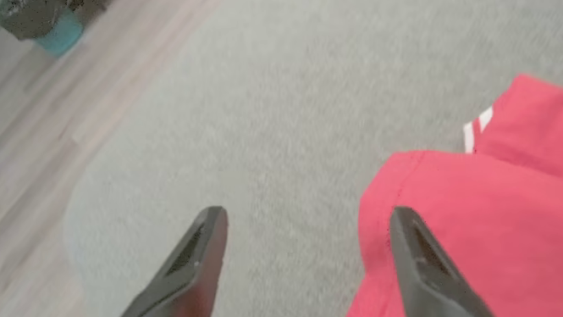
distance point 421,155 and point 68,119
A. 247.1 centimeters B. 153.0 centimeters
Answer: B
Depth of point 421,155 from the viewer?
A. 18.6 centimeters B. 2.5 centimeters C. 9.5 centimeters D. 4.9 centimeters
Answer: A
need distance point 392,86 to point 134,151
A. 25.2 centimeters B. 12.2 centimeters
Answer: A
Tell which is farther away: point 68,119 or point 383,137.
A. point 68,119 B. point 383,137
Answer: A
